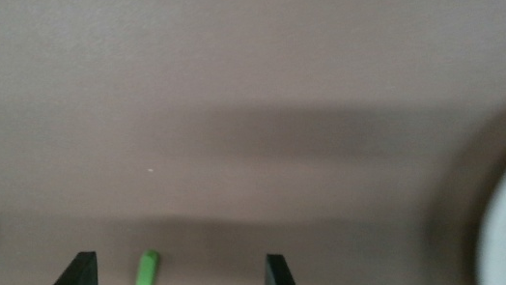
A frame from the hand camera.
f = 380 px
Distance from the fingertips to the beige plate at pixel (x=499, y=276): 6.7 inches.
